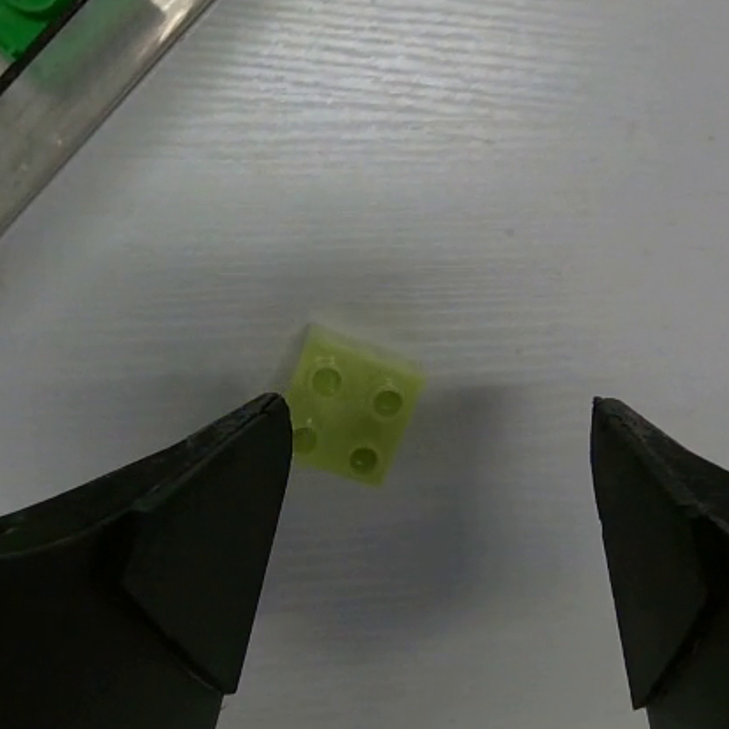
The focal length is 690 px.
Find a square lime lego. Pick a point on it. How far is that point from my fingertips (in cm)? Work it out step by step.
Where the fingertips would meet: at (437, 413), depth: about 14.9 cm
Square lime lego: at (353, 391), depth: about 17.4 cm
Forward = object depth - fingertip depth = 17.4 - 14.9 = 2.5 cm
Right of the fingertips: about -2.2 cm
Down from the fingertips: about -0.3 cm
Total distance = sqrt(forward^2 + right^2 + down^2) = sqrt(2.5^2 + (-2.2)^2 + (-0.3)^2) = 3.3 cm
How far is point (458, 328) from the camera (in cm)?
19.6
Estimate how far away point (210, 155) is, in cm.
17.3
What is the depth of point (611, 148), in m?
0.194
